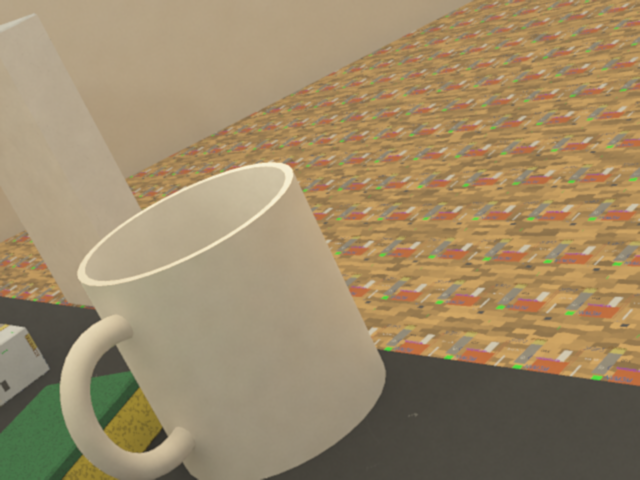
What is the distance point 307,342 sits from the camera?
383 millimetres

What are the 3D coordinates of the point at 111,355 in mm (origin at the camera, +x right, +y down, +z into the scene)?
(-109, 60, 563)

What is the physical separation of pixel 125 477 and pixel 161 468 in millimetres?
14

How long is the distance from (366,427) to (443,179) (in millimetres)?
2206

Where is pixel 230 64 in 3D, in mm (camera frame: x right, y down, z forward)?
(-330, -647, 3978)

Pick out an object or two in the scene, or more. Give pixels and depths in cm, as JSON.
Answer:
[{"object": "mug", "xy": [224, 332], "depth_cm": 37.0}]

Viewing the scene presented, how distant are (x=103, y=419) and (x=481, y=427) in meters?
0.157

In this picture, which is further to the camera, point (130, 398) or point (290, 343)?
point (130, 398)

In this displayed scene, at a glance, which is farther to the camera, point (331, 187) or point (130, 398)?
point (331, 187)

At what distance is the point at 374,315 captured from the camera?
207.3 cm

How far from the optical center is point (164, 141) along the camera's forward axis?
3979mm

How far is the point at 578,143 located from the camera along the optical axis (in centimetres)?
241.6

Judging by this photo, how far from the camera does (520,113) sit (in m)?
2.763

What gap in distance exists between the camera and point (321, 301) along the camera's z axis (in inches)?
15.30

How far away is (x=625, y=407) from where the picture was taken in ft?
1.114

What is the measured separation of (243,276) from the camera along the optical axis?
367 mm

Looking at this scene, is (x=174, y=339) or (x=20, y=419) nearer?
(x=174, y=339)

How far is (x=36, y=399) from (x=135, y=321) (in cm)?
12.3
